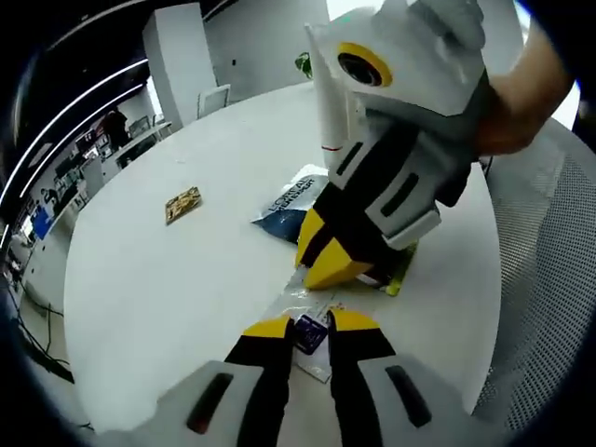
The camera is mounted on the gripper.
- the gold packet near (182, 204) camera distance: 25.4 cm
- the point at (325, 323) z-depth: 12.1 cm
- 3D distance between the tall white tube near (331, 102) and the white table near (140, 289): 29.9 cm
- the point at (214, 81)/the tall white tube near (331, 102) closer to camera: the tall white tube near (331, 102)
